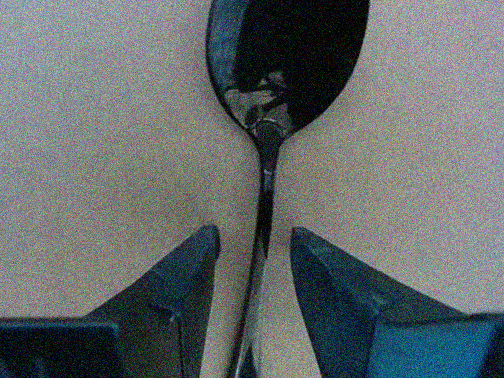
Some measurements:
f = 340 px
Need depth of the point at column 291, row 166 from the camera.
Roughly 0.101 m.

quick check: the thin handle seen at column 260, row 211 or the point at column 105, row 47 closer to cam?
That would be the point at column 105, row 47.

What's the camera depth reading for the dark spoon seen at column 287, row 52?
Somewhere near 0.092 m.

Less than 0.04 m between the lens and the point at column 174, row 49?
No

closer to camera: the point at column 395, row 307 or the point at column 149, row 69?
The point at column 395, row 307 is closer.

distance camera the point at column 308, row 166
0.101 m, roughly.

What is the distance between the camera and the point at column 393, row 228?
Approximately 0.110 m.

